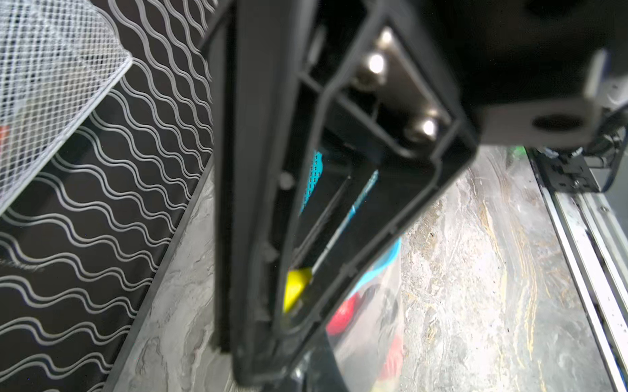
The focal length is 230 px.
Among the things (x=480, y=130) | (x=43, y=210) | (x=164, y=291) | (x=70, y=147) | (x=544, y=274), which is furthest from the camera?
(x=164, y=291)

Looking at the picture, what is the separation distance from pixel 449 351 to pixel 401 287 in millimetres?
96

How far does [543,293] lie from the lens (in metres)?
0.365

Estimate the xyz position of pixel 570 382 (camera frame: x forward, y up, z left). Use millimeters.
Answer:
(318, -225, -332)

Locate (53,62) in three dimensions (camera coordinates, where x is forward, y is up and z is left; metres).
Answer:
(0.199, 0.117, 0.245)

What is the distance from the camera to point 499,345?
0.344m

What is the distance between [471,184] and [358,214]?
0.497 meters

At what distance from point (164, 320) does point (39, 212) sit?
0.246 metres

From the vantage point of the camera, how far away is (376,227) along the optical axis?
0.062m

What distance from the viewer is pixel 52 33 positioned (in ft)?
0.642

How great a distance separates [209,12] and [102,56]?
18.58 inches

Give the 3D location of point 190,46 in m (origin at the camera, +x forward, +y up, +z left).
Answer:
(0.531, 0.343, 0.303)

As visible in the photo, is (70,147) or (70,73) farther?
(70,147)

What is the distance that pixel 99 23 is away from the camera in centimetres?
23.4

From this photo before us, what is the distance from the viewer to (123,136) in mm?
403

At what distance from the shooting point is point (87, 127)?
0.348 m

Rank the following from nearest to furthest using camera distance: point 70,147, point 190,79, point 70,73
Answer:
point 70,73 → point 70,147 → point 190,79

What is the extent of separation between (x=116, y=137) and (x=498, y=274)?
27.09 inches

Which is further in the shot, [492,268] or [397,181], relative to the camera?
[492,268]

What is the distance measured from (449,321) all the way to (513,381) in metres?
0.088

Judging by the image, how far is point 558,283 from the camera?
0.368 m

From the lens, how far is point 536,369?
1.074 ft

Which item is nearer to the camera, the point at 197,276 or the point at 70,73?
the point at 70,73
